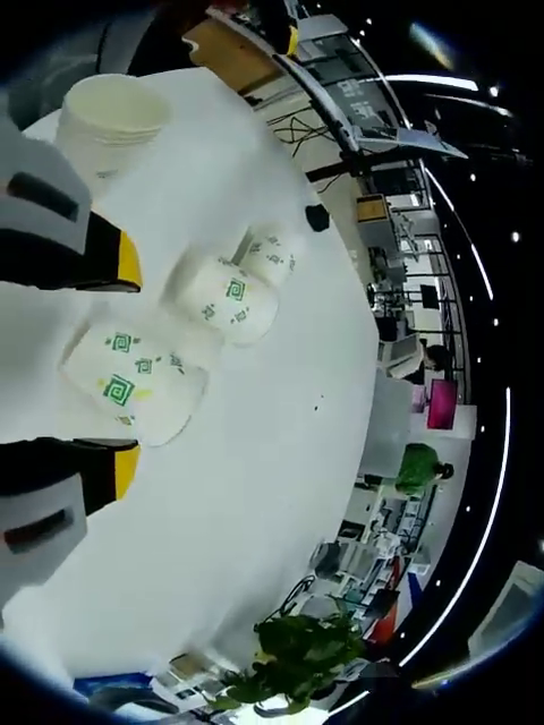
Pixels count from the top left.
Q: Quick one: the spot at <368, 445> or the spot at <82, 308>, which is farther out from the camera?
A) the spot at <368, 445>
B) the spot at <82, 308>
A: A
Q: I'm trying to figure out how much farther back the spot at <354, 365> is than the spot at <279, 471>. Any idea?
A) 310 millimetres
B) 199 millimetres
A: A
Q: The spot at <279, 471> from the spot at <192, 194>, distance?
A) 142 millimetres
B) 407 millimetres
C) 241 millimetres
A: B
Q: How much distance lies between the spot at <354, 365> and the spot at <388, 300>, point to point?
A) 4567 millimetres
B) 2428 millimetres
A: A
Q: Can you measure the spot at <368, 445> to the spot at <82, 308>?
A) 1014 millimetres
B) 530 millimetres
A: A
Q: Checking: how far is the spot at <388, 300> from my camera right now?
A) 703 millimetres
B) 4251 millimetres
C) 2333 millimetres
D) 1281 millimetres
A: B
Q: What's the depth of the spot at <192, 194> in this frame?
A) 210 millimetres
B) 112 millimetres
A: A
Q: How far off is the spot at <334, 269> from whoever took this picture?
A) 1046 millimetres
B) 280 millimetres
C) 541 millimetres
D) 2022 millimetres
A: C
